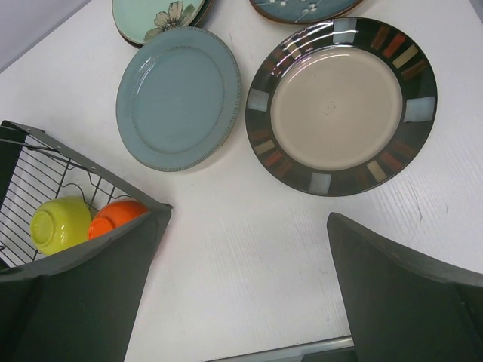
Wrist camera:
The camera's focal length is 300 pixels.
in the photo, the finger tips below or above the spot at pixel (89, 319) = above
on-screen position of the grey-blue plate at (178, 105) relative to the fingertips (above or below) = above
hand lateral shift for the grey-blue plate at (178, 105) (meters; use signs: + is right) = -0.098
